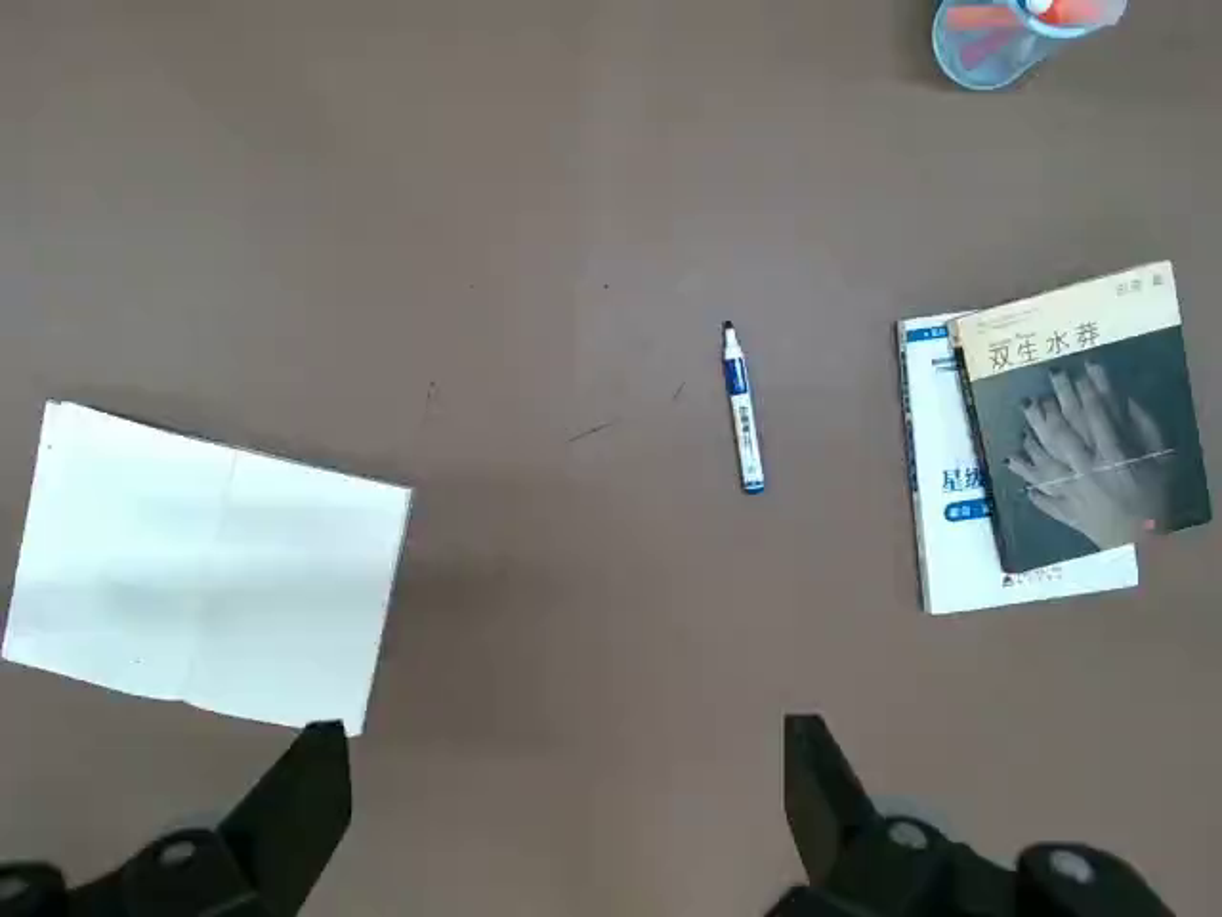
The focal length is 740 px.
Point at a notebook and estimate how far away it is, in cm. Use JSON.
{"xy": [205, 574], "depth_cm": 57.6}
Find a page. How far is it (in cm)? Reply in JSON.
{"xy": [302, 558], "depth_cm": 57.8}
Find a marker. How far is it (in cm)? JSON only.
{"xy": [732, 354], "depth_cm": 57.6}
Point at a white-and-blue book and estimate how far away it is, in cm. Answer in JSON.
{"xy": [965, 577], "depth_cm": 59.8}
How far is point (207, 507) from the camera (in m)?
0.57
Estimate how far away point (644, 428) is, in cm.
58.9
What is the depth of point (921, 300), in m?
0.58
